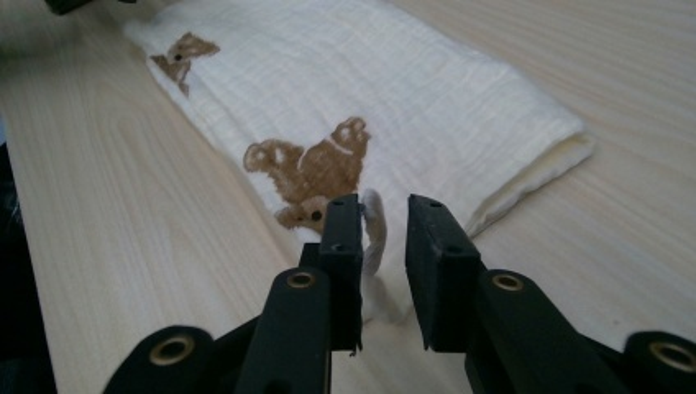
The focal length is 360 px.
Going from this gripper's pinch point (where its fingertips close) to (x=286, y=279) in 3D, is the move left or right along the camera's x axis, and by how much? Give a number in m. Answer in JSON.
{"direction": "left", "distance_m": 0.021}

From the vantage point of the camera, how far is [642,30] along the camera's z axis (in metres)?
0.195

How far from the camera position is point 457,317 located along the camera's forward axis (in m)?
0.072

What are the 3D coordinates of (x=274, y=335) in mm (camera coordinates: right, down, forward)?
(-11, 22, 55)

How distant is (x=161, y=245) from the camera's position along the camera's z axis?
0.559 feet

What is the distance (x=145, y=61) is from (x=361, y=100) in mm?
174

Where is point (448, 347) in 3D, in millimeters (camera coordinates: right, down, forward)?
(21, 31, 74)

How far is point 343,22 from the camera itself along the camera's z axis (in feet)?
0.797

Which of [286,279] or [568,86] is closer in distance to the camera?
[286,279]

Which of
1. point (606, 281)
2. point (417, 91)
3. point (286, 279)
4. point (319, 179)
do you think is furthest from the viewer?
point (417, 91)

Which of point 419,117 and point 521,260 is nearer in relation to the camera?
point 521,260

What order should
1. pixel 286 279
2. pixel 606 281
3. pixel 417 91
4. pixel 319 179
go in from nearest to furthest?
pixel 286 279
pixel 606 281
pixel 319 179
pixel 417 91

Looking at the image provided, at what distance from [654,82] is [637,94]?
0.038ft

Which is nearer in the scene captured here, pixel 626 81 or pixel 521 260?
pixel 521 260

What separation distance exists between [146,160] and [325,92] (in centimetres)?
11.0

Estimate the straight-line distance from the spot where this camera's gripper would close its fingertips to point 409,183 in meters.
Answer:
0.059

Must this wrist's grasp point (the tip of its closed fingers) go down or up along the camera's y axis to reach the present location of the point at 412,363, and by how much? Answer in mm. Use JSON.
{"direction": "down", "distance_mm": 52}

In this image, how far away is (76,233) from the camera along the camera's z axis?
18.3 cm

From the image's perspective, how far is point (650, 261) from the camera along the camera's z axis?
0.430 ft

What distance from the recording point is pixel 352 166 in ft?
0.580

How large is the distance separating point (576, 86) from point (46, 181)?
30.1 cm

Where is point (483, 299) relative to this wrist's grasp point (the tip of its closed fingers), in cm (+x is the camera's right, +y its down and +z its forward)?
(1.6, 1.2, -4.7)

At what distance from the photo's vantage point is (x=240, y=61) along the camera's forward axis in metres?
0.238

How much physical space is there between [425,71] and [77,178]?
0.211 m

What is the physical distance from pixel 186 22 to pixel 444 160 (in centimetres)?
23.7

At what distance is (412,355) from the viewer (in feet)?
0.417

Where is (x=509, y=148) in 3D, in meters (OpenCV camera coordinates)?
(0.076, -0.023, 0.168)
